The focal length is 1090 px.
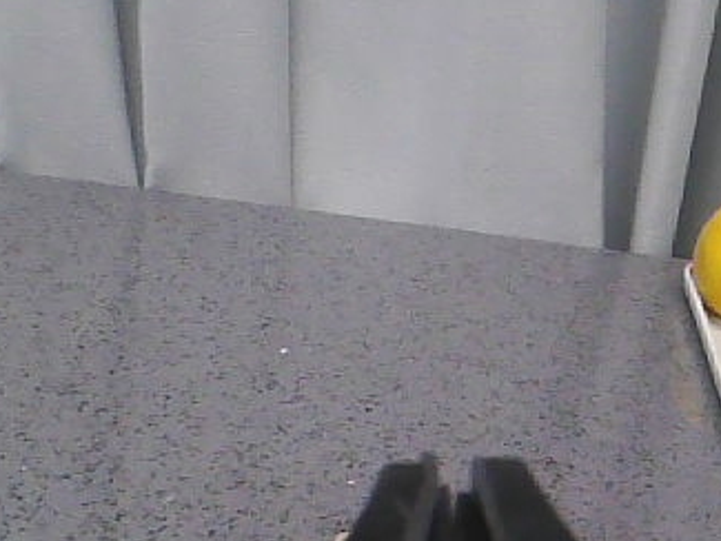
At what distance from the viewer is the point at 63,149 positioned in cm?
66.1

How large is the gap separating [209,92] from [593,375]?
28.2 cm

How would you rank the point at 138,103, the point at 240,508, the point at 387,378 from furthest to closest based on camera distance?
1. the point at 138,103
2. the point at 387,378
3. the point at 240,508

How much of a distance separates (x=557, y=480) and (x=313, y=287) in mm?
192

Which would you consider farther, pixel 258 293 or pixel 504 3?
pixel 504 3

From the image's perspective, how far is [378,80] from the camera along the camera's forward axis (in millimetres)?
634

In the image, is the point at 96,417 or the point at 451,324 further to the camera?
the point at 451,324

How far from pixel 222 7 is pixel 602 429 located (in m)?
0.320

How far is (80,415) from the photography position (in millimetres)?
433

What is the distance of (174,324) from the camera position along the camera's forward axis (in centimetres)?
51.2

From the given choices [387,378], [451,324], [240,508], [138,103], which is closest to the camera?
[240,508]

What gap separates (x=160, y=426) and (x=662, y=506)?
0.643 feet

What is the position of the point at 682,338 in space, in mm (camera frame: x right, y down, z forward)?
(166, 35, 549)

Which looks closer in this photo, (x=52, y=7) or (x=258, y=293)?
(x=258, y=293)

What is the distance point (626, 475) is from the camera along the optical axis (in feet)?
1.397

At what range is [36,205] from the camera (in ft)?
2.070

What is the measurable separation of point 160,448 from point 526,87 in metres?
0.322

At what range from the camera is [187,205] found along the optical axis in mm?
655

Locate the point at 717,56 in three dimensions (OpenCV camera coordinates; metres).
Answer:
(0.213, -0.128, 0.637)

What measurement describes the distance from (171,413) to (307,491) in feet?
0.240

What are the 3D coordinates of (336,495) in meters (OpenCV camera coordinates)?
(-0.009, 0.082, 0.397)

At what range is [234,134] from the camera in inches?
25.58

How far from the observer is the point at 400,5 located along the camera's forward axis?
24.20 inches
